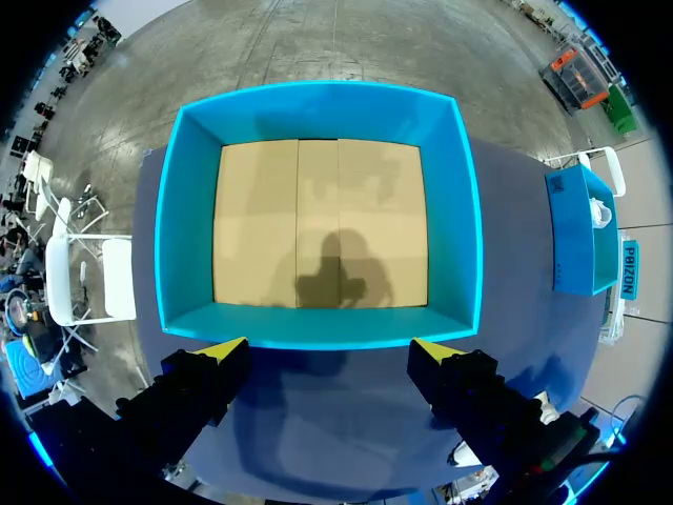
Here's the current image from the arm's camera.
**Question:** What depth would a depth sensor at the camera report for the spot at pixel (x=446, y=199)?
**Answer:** 27 cm

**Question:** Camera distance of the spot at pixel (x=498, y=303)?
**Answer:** 35 cm

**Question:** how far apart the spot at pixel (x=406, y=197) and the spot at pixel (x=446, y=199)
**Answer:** 8 cm

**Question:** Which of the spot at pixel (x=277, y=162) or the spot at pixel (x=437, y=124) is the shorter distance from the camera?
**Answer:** the spot at pixel (x=437, y=124)

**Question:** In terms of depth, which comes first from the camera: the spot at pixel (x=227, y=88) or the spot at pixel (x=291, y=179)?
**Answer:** the spot at pixel (x=291, y=179)

